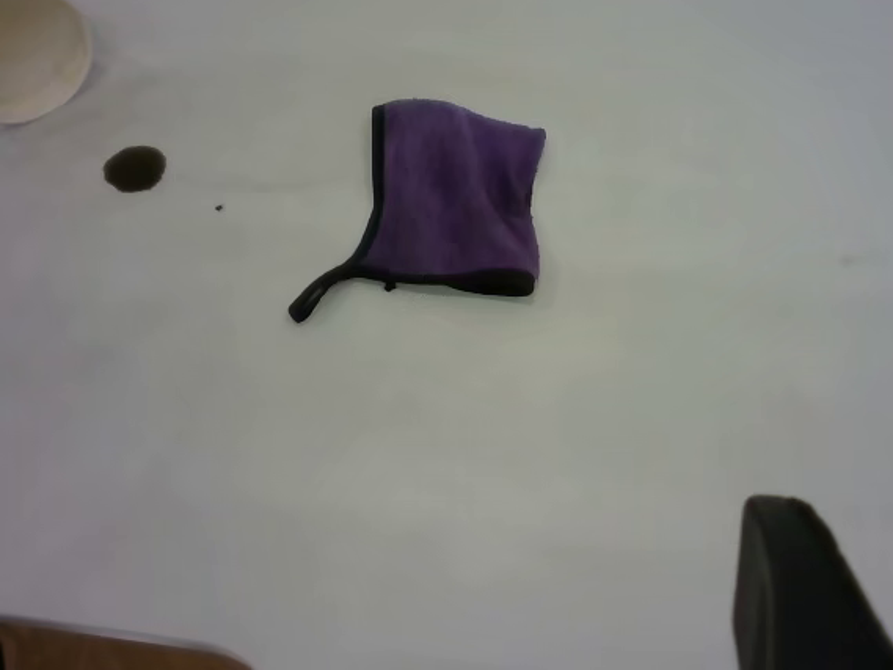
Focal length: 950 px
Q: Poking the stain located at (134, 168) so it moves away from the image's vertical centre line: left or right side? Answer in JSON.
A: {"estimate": "right"}
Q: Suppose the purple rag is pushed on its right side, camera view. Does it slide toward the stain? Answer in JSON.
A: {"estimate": "yes"}
